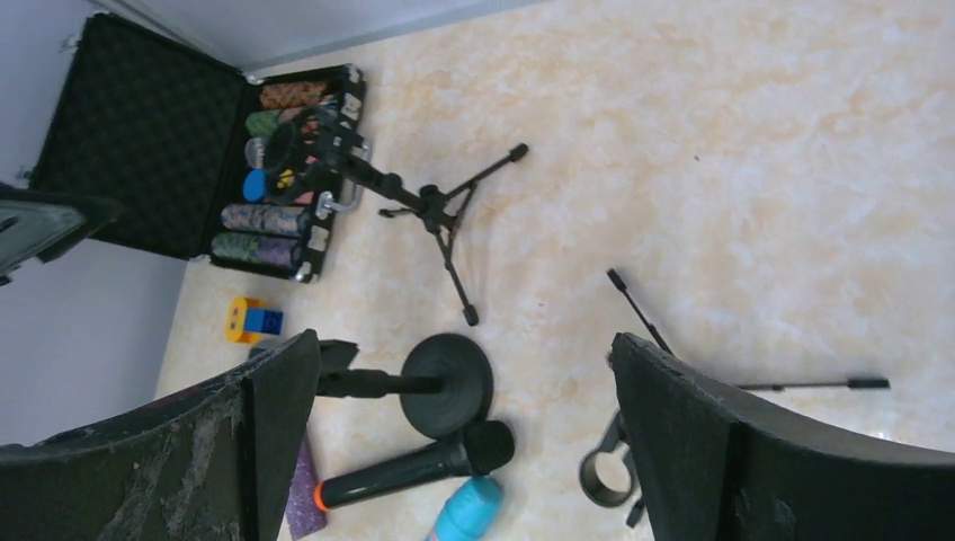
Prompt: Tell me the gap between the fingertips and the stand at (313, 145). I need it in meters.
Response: Roughly 0.321 metres

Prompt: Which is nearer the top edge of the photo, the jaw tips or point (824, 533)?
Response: The jaw tips

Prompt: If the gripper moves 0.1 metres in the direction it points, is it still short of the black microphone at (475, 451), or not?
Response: No

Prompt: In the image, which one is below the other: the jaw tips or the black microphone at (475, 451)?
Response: The black microphone at (475, 451)

